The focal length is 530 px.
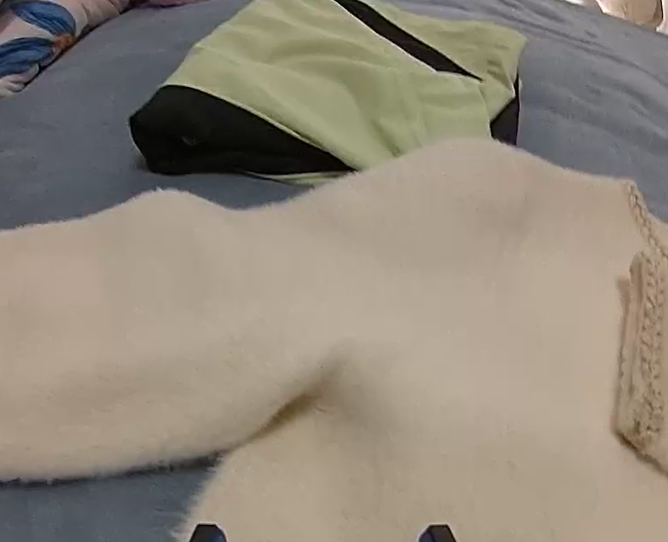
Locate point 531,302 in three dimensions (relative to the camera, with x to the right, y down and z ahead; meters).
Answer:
(0.097, 0.012, 0.243)

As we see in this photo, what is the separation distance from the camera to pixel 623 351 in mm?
223

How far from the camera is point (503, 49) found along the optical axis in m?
0.430

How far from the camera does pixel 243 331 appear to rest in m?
0.206

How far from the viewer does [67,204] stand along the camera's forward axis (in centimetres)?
32.9

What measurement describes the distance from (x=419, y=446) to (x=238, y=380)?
0.235 feet

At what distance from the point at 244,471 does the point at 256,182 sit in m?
0.223

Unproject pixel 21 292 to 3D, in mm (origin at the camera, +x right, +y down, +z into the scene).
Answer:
(-160, 3, 236)

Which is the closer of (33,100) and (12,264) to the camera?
(12,264)

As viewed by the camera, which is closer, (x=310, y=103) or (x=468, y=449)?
(x=468, y=449)

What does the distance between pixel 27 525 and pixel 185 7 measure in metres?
0.709

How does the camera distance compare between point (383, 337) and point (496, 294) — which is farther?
point (496, 294)

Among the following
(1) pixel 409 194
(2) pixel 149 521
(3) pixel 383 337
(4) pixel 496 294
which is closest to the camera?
(2) pixel 149 521

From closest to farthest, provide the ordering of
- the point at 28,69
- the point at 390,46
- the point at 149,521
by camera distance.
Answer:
the point at 149,521, the point at 390,46, the point at 28,69

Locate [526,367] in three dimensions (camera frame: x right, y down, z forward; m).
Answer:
(0.083, 0.039, 0.210)

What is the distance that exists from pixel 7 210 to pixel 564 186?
38.8 centimetres

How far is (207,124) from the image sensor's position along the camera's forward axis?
33.9cm

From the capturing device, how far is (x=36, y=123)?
1.404 ft

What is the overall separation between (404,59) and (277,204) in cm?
21.5

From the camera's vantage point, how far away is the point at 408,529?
0.519 feet

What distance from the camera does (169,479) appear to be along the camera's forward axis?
17.7 cm

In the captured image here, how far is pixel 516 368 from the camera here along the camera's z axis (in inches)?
8.22

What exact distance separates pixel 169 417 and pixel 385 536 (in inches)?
3.58
